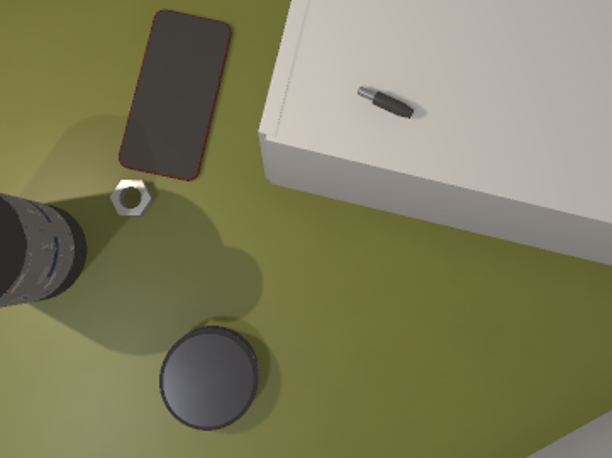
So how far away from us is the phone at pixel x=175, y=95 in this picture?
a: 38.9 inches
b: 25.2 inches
b
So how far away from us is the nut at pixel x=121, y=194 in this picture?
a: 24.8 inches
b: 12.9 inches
a
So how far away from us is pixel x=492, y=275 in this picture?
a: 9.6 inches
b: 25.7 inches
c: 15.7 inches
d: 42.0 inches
b
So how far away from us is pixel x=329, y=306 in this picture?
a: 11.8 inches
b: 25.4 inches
b
